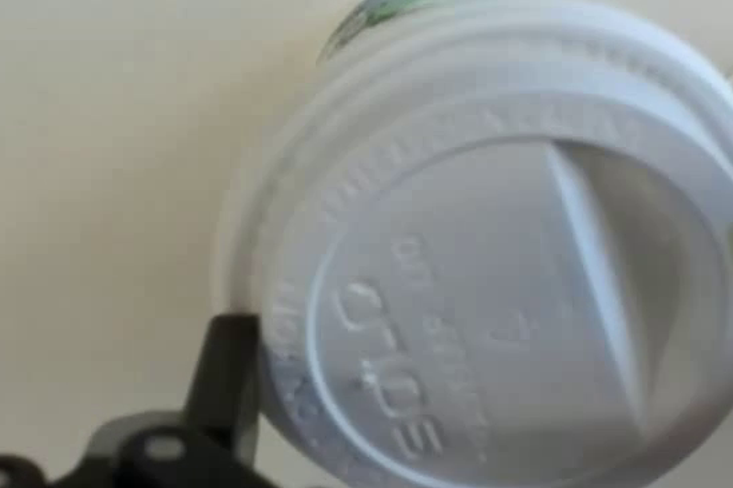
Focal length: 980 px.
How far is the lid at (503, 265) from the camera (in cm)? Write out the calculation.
True span ~ 8.5 cm
Opposite edges: (341, 477), (678, 40)
Span in the image = sqrt((678 - 341)**2 + (477 - 40)**2) = 552 px
Distance = focal length * true span / span in the image = 980 * 8.5 / 552 = 15.1 cm
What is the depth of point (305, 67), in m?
0.253
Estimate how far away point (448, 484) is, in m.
0.163
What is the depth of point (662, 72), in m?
0.140
